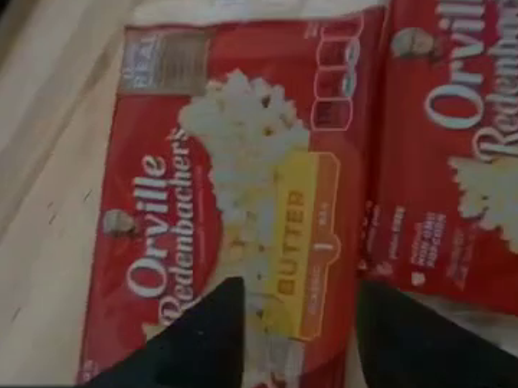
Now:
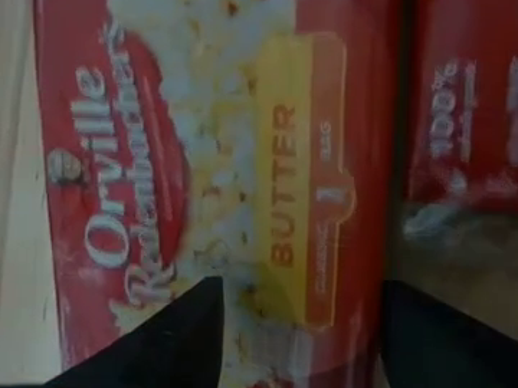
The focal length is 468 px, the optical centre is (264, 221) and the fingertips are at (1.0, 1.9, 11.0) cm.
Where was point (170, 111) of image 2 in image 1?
[214, 189]
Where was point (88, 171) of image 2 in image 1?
[139, 226]
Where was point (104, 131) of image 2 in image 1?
[158, 199]
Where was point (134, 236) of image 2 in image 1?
[172, 274]
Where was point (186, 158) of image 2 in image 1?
[221, 221]
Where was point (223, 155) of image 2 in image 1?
[250, 220]
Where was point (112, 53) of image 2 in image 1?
[176, 148]
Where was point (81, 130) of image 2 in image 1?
[138, 197]
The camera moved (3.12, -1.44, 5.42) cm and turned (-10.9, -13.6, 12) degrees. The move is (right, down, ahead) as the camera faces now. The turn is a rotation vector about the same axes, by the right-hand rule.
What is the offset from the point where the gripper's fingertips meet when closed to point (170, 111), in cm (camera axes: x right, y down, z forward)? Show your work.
In image 1: (214, 189)
Lens distortion: small
Without the rotation = (214, 189) rotated by (10.9, 13.6, -12) degrees = (310, 97)
Shift in x = 310 - 170 = 140 px
Pixels from centre = 310 - 264 = 46 px
Depth = (focal length * move right - pixels from centre * move ahead) / shift = (468 * 3.12 - 46 * 5.42) / 140 = (1460.16 - 249.32) / 140 = 1210.84 / 140 = 8.6 cm
Right of the camera = (x - centre x) * depth / focal length = (170 - 264) * 8.6 / 468 = -1.7 cm
Down from the camera = (y - centre y) * depth / focal length = (111 - 221) * 8.6 / 468 = -2.0 cm
Offset = (right, down, depth) - fingertips = (-1.7, -2.0, 8.6) - (1.0, 1.9, 11.0) = (-2.7, -3.9, -2.4) cm
Would closing now pinch that exact spot? no
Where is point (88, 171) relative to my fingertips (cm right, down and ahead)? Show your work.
In image 1: (139, 226)
Lens distortion: small
Without the rotation = (139, 226) rotated by (10.9, 13.6, -12) degrees = (246, 152)
Shift in x = 246 - 88 = 158 px
Pixels from centre = 246 - 264 = -18 px
Depth = (focal length * move right - pixels from centre * move ahead) / shift = (468 * 3.12 - (-18) * 5.42) / 158 = (1460.16 - (-97.56)) / 158 = 1557.72 / 158 = 9.9 cm
Right of the camera = (x - centre x) * depth / focal length = (88 - 264) * 9.9 / 468 = -3.7 cm
Down from the camera = (y - centre y) * depth / focal length = (171 - 221) * 9.9 / 468 = -1.1 cm
Offset = (right, down, depth) - fingertips = (-3.7, -1.1, 9.9) - (1.0, 1.9, 11.0) = (-4.7, -3.0, -1.1) cm
Would closing now pinch that exact spot? no
